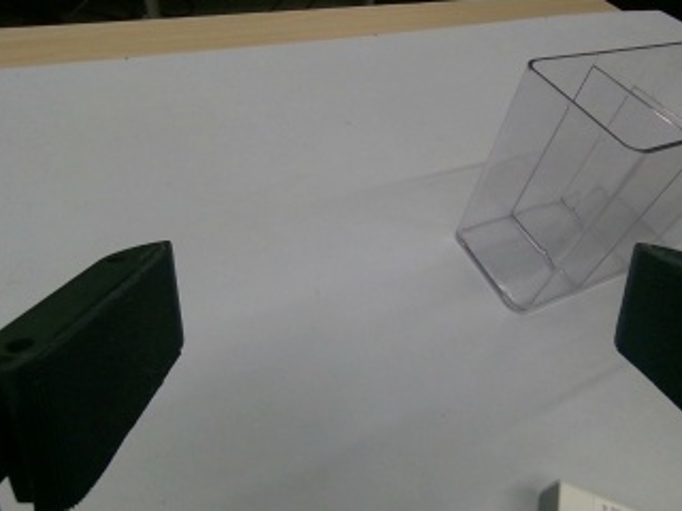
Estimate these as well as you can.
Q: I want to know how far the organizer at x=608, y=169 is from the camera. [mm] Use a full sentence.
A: The range from the camera to the organizer at x=608, y=169 is 159 millimeters.
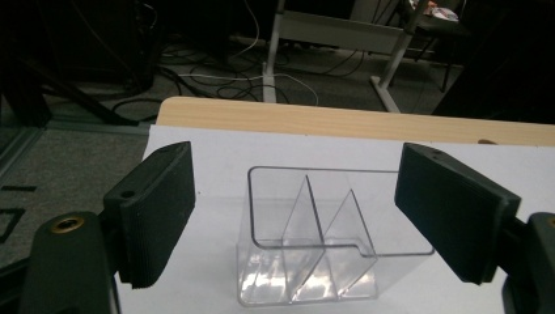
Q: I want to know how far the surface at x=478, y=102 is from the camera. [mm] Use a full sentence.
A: The range from the camera to the surface at x=478, y=102 is 1254 millimeters.
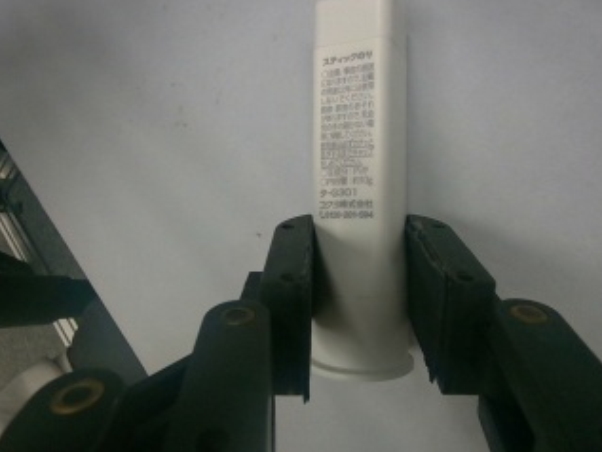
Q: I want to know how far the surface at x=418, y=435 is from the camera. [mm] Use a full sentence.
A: The range from the camera to the surface at x=418, y=435 is 112 millimeters.
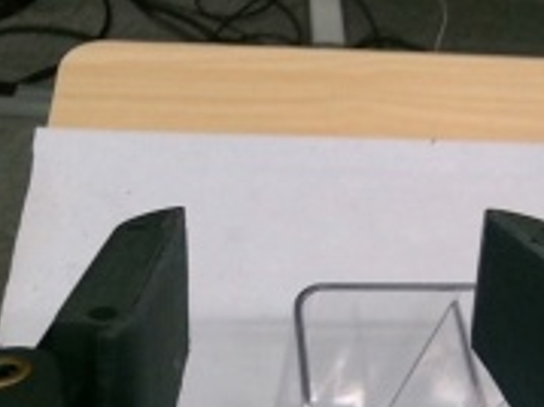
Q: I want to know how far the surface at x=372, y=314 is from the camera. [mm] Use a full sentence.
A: The range from the camera to the surface at x=372, y=314 is 171 millimeters.
